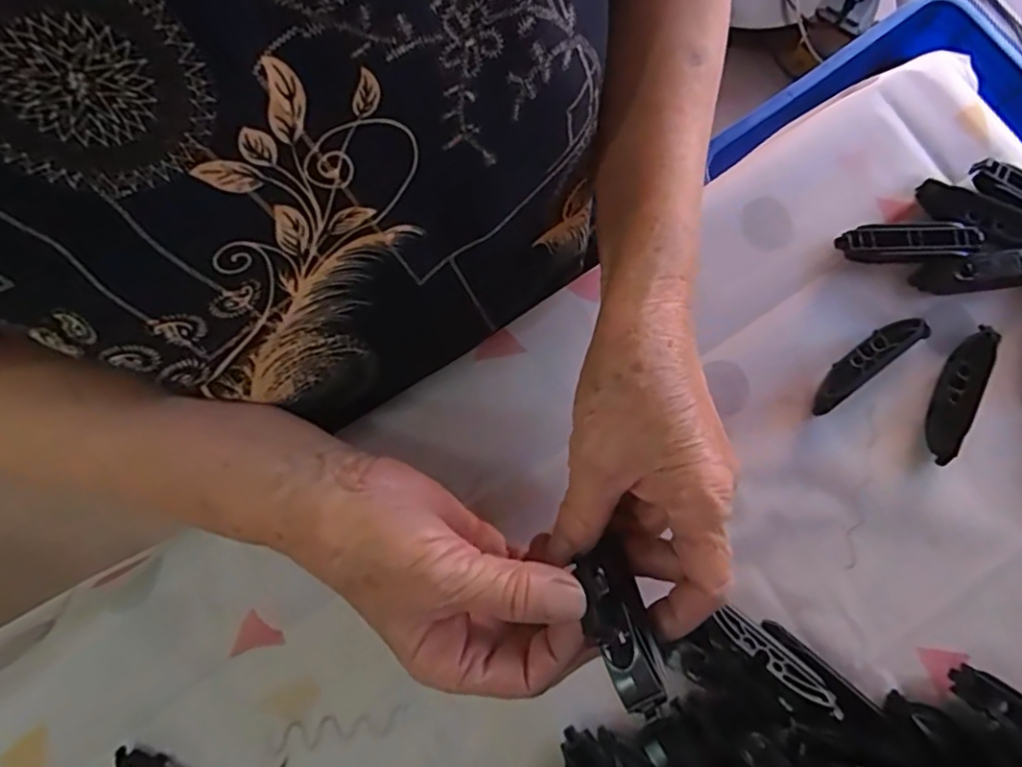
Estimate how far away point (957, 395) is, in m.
0.348
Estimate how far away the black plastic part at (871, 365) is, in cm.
35.8
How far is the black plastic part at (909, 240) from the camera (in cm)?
37.3
